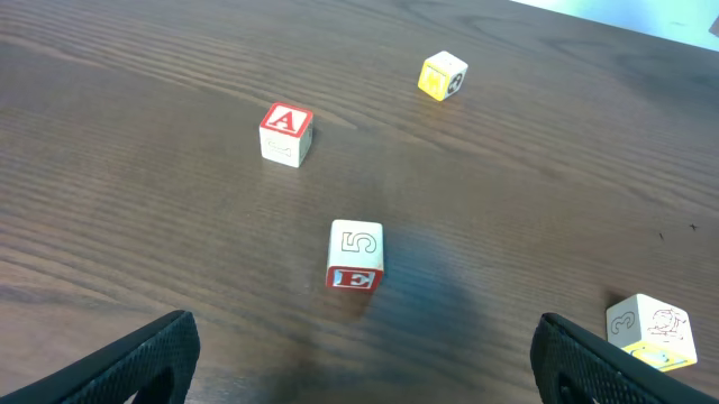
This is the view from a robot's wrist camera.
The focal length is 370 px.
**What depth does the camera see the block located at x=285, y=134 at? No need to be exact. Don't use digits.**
Twenty-five centimetres.

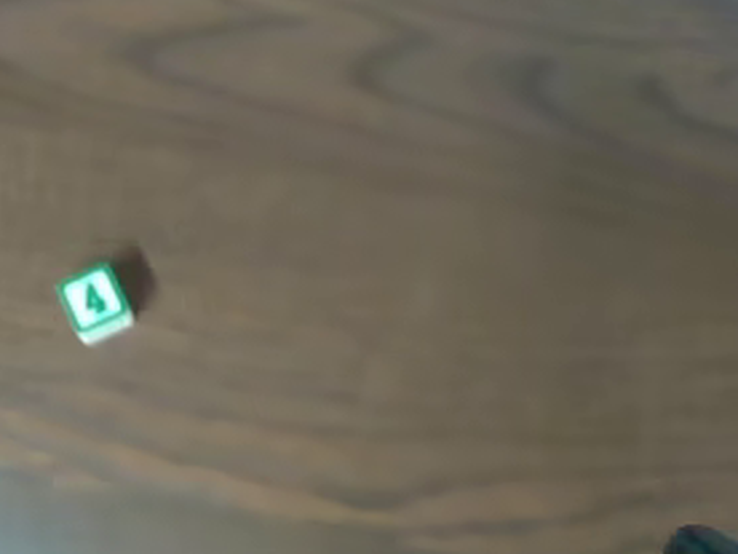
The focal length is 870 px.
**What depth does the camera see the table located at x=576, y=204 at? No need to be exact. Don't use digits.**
Fifty-two centimetres.

